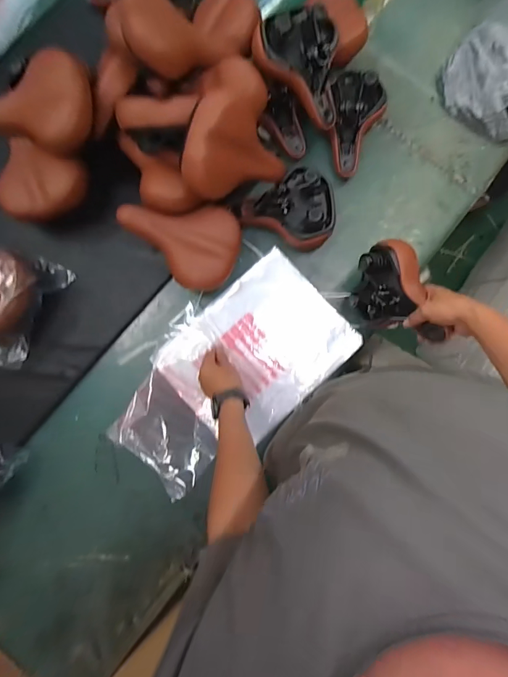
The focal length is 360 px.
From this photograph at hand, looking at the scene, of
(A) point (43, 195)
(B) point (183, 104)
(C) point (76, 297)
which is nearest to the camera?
(B) point (183, 104)

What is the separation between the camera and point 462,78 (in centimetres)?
81.9

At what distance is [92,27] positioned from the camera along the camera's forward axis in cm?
93.6

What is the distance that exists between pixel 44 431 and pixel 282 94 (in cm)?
92.4

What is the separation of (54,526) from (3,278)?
561mm

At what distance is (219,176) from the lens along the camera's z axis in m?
0.634

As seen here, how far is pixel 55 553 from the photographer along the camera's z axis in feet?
2.838

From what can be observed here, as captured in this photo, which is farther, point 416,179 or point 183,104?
point 416,179

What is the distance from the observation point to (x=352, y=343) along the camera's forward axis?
0.822 meters

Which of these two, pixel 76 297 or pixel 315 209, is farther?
pixel 76 297

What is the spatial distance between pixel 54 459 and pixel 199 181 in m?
0.677

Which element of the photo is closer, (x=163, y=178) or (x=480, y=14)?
(x=163, y=178)

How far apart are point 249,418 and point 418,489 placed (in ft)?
1.943

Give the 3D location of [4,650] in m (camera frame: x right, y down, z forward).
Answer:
(-0.501, 0.626, 0.806)

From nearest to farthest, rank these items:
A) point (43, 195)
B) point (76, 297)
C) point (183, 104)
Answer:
point (183, 104) < point (43, 195) < point (76, 297)

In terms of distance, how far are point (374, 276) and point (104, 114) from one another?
2.186ft

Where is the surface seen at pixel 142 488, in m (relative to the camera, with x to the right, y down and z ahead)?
(-0.240, 0.323, 0.830)

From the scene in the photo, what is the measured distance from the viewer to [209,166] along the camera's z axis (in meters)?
0.618

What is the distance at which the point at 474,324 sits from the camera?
0.536 m

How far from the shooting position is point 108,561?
83.7 centimetres

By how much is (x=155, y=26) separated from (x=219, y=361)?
0.644m

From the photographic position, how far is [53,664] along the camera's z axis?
2.652 feet

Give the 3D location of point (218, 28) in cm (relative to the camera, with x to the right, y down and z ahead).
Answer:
(-7.5, -65.7, 72.7)
